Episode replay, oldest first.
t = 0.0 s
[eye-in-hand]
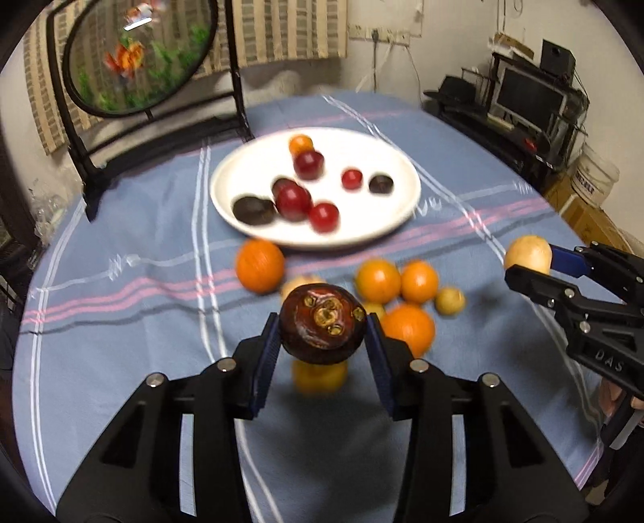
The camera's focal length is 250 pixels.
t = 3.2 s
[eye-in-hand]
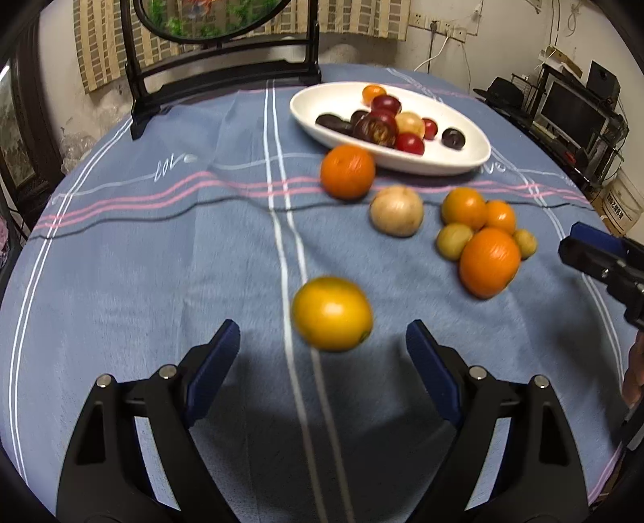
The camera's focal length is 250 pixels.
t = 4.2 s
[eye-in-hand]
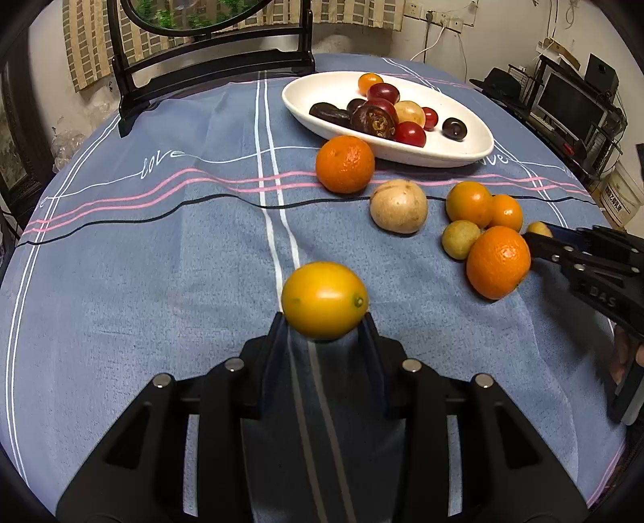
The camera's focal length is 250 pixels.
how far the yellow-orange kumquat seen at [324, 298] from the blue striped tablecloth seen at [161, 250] 12.6 cm
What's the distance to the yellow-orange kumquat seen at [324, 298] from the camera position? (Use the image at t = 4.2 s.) 9.9 cm
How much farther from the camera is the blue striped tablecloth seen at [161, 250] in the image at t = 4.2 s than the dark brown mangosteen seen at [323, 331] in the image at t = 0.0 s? 4.3 cm
